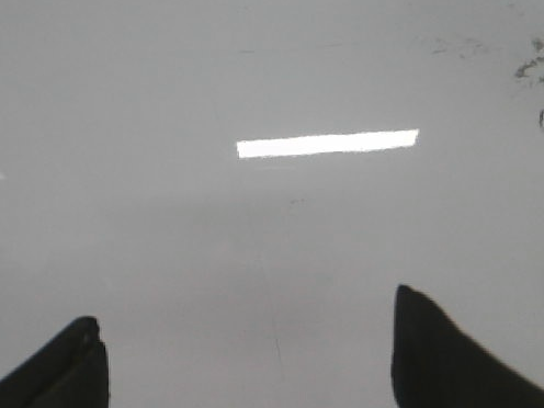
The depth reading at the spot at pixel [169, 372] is 37.5 cm.
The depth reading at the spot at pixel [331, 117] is 36.3 cm.
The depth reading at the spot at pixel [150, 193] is 36.7 cm.
